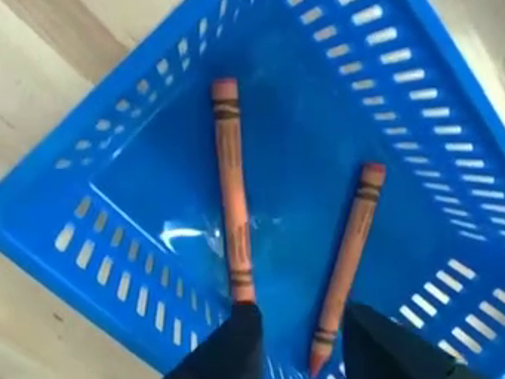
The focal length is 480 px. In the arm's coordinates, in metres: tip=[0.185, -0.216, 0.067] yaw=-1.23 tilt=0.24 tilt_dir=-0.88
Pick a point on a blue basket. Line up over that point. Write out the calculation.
Blue basket: at (285, 196)
Where the gripper would land: (251, 239)
Error right in the picture ≈ 0.015 m
Error up in the picture ≈ 0.014 m
Picture right, in the arm's axes = (cos(yaw), sin(yaw)) = (cos(-1.23), sin(-1.23)) = (0.334, -0.942)
Picture up, in the arm's axes = (-sin(yaw), cos(yaw)) = (0.942, 0.334)
Move = error right × picture right + error up × picture up = 0.015 × (0.334, -0.942) + 0.014 × (0.942, 0.334) = (0.018, -0.009) m
New position = tip + move = (0.185, -0.216) + (0.018, -0.009) = (0.203, -0.225) m
Length of the move = √(0.018² + (-0.009)²) = 0.02012 m
Already lined up (within 0.02 m)? 0.02012 ≥ 0.02, so no
